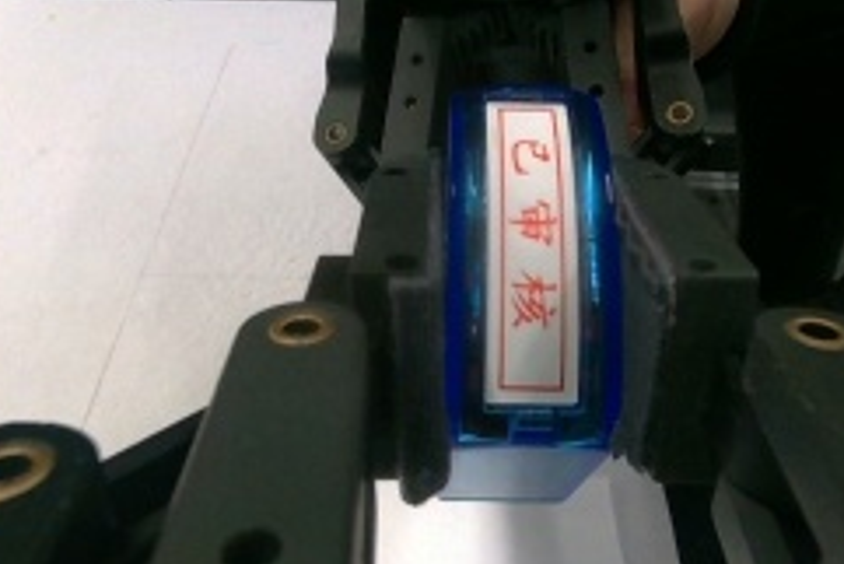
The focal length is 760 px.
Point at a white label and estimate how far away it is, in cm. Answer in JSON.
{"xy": [530, 159], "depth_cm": 11.1}
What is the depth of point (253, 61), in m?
0.43
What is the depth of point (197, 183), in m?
0.35
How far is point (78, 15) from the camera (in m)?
0.46
